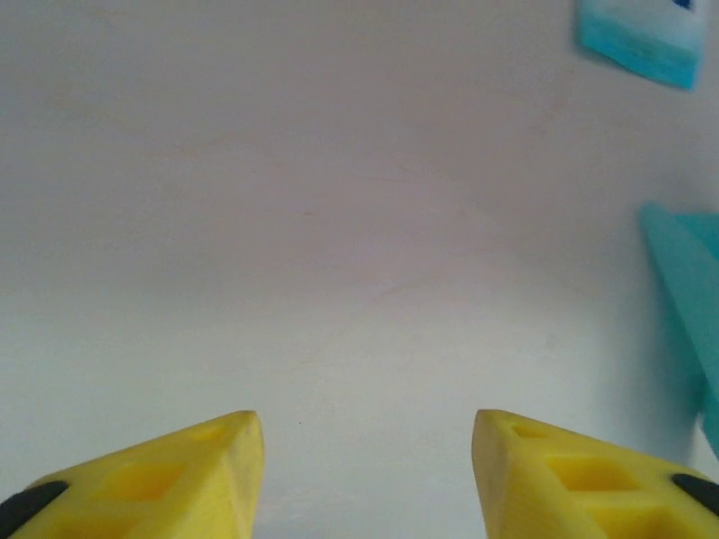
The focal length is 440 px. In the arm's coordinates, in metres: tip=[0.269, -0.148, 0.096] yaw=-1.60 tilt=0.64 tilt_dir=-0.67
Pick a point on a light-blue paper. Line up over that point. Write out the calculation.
Light-blue paper: at (655, 38)
Where the gripper would land: (279, 370)
Error right in the picture ≈ 0.211 m
Error up in the picture ≈ 0.170 m
Picture right, in the arm's axes = (cos(yaw), sin(yaw)) = (cos(-1.60), sin(-1.60)) = (-0.029, -1.000)
Picture up, in the arm's axes = (-sin(yaw), cos(yaw)) = (1.000, -0.029)
Move = error right · picture right + error up · picture up = 0.211 · (-0.029, -1.000) + 0.170 · (1.000, -0.029) = (0.164, -0.216) m
New position = tip + move = (0.269, -0.148) + (0.164, -0.216) = (0.433, -0.364) m
Length of the move = √(0.164² + (-0.216)²) = 0.271 m
Lined up before the move (within 0.02 m)? 0.271 ≥ 0.02, so no
